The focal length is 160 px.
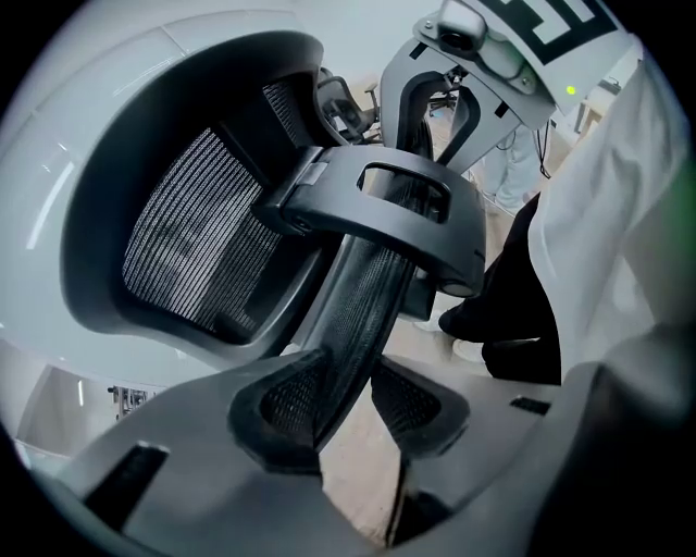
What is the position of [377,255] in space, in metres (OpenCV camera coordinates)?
(0.017, -0.012, 0.097)

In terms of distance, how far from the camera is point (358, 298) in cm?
9.6

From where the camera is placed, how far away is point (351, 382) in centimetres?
8.1

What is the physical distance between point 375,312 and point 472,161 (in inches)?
5.52

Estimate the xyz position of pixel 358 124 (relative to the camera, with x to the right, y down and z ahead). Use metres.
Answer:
(0.090, -1.431, 1.224)

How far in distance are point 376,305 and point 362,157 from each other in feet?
0.316

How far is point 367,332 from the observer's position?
9.0 centimetres

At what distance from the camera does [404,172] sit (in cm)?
9.0

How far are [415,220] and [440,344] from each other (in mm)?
835

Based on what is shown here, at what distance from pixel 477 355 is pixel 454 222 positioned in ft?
2.810

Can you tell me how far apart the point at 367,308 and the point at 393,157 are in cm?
9.7

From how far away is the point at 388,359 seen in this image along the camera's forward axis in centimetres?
8.6

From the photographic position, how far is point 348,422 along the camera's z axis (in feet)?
2.191

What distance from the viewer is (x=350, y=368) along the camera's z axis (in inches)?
3.33

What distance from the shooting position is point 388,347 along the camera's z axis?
78.7 centimetres

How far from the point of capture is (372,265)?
0.318ft

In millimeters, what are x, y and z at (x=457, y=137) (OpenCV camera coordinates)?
(84, -107, 90)
